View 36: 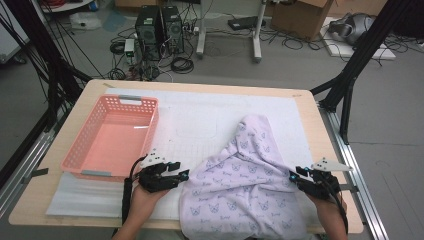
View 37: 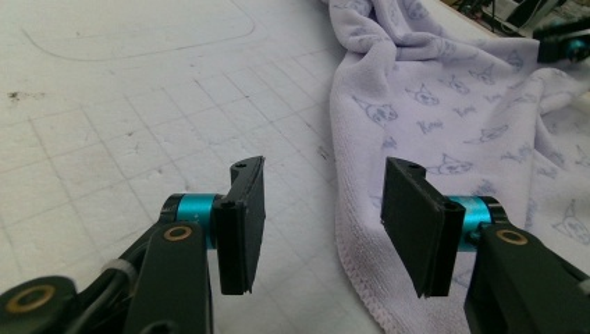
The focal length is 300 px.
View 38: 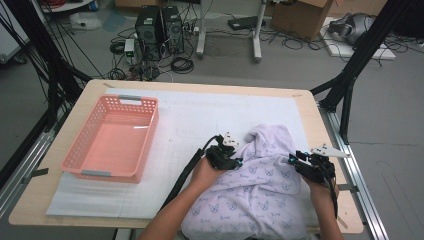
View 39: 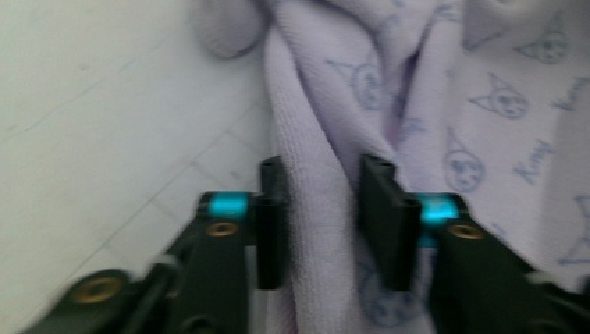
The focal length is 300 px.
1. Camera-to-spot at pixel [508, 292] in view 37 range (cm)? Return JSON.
{"estimate_cm": 5.5}
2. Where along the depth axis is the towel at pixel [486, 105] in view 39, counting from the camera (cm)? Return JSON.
{"estimate_cm": 13.1}
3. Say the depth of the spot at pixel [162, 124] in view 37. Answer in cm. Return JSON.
{"estimate_cm": 14.8}
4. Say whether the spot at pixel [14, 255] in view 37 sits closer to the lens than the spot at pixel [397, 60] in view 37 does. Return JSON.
{"estimate": true}
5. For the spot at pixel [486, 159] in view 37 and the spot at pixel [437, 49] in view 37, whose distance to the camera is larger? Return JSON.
{"estimate": "spot at pixel [437, 49] in view 37"}
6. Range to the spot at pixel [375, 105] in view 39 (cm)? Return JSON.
{"estimate_cm": 10.9}
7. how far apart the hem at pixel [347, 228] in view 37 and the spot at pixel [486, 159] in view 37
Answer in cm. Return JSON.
{"estimate_cm": 12.8}
